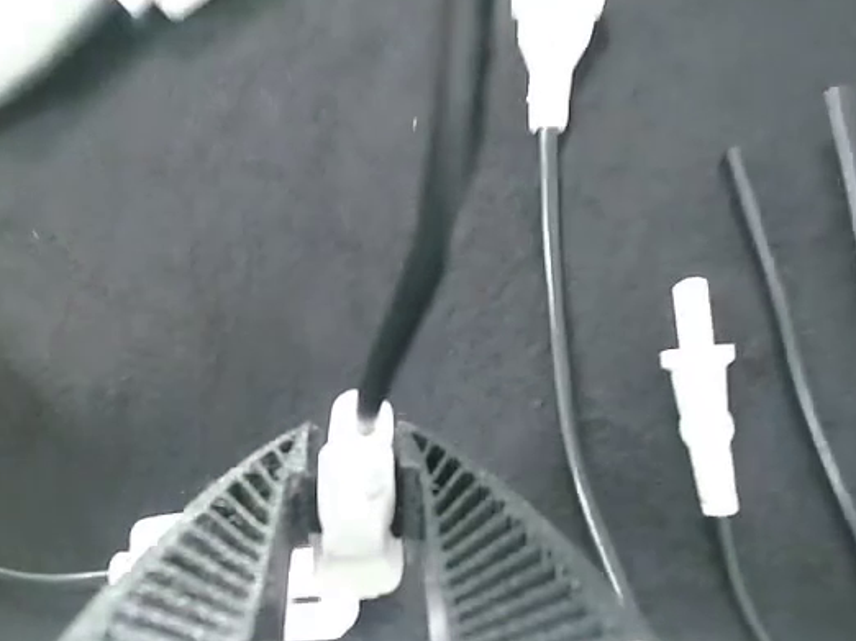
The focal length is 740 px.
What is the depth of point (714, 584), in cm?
16.8
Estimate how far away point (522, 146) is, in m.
0.200
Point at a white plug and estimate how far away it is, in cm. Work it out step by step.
Location: (699, 363)
Opposite edges: (695, 277), (702, 510)
Apparent size = sqrt((702 - 695)^2 + (510 - 277)^2) = 233 px
Actual size ≈ 5.5 cm
Distance = focal length * actual size / apparent size = 740 * 5.5 / 233 = 17.5 cm
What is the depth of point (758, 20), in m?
0.200
